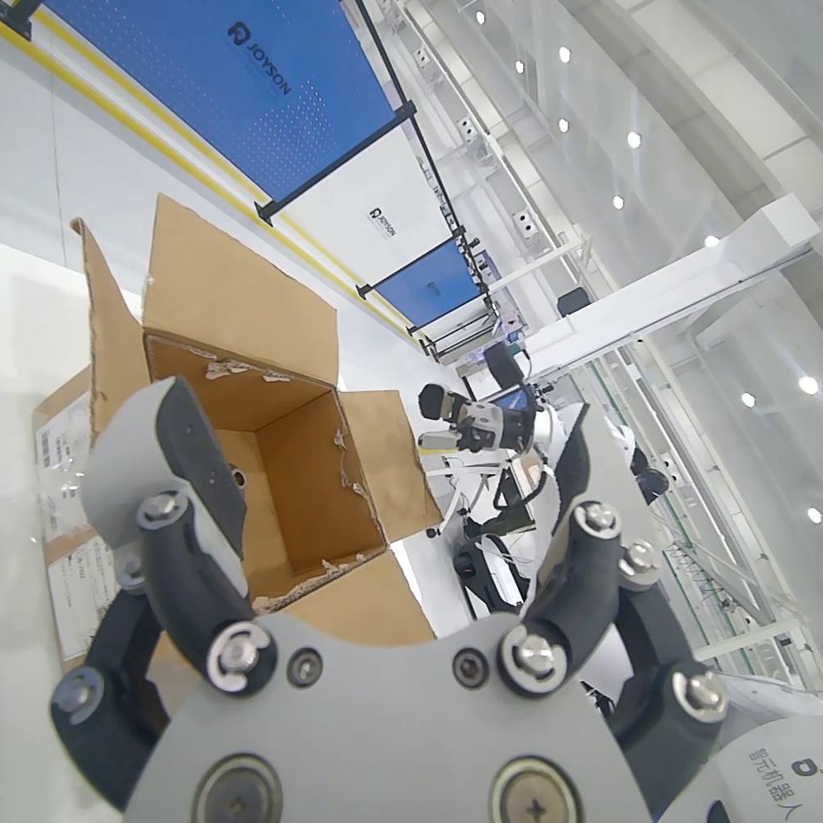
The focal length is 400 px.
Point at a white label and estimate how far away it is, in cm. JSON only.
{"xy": [62, 443], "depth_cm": 32.6}
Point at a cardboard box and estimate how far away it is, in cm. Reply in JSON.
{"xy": [337, 485], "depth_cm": 54.3}
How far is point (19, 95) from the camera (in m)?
1.211
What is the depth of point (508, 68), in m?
7.302
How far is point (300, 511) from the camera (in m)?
0.560
